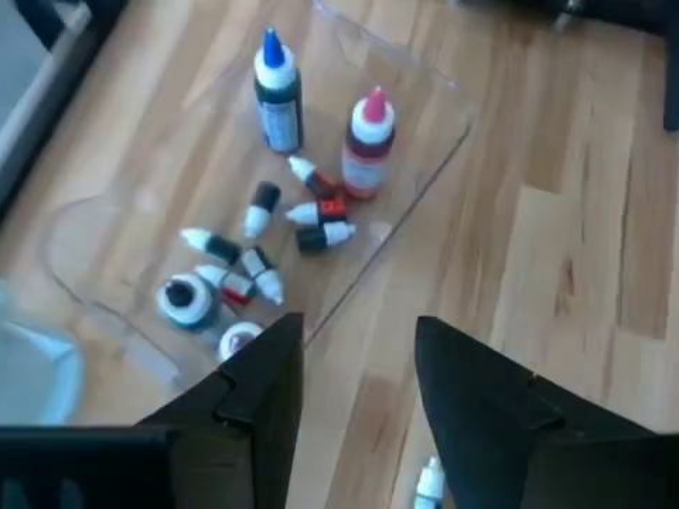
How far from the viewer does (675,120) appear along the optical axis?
178 millimetres

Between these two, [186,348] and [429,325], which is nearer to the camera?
[429,325]

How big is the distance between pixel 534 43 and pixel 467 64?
7.3 centimetres

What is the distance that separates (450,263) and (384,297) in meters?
0.062

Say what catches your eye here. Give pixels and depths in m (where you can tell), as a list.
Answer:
- clear bowl [429,149]
- bottles [253,255]: 0.358 m

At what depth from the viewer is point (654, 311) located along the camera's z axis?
368 mm

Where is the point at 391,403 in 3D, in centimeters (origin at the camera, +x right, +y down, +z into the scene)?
(3.8, 11.1, 34.0)

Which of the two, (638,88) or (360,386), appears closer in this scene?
(360,386)

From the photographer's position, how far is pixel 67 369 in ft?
1.081

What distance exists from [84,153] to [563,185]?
0.422 metres

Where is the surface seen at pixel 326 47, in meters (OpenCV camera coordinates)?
(-0.013, -0.199, 0.440)

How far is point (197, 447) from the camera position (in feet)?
0.124

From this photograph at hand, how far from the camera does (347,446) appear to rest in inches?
12.95

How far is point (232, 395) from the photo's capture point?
0.066 meters

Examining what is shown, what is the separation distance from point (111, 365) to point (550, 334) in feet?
1.117

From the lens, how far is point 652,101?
1.422 ft

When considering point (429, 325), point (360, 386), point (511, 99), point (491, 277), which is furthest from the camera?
point (511, 99)

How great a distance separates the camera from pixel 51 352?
0.322m
